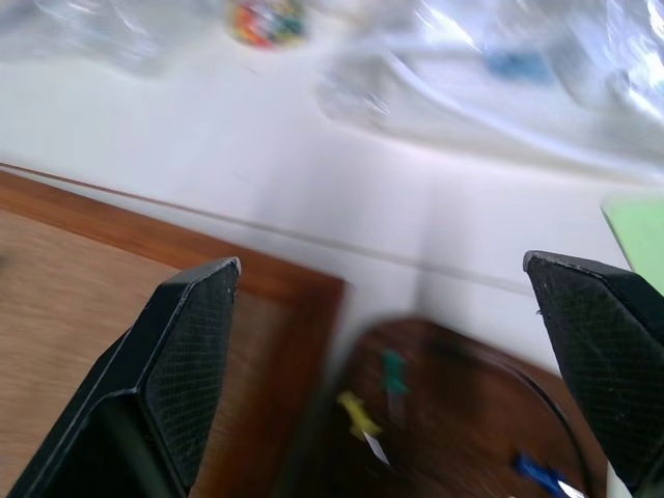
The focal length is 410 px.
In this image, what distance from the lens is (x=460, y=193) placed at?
8.38 inches

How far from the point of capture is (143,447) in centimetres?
5.9

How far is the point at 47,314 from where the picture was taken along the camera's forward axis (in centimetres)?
14.9

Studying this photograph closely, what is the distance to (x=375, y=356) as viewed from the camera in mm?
142

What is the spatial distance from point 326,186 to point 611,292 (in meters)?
0.154

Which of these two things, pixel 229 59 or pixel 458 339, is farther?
pixel 229 59

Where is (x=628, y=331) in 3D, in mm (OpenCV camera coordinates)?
(48, 13, 65)

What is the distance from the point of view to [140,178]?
20.2 centimetres

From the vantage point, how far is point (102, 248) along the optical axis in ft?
0.551

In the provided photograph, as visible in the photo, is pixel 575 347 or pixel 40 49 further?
pixel 40 49

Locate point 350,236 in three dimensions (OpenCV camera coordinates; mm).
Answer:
(11, -6, 189)

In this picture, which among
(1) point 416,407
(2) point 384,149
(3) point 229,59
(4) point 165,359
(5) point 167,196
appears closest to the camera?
(4) point 165,359

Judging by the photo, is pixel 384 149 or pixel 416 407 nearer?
pixel 416 407

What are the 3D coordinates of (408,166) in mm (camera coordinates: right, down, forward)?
(45, -45, 224)

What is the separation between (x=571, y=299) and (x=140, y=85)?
262 mm

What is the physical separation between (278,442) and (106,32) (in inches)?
10.99

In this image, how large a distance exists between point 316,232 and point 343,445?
0.093 m

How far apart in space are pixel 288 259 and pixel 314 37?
0.200m

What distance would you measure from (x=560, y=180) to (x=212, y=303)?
0.211 metres

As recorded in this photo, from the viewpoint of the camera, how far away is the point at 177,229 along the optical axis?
0.174 m

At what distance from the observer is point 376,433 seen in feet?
0.417

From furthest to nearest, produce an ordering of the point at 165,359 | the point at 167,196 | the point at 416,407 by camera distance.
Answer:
the point at 167,196
the point at 416,407
the point at 165,359

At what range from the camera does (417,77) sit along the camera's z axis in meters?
0.212
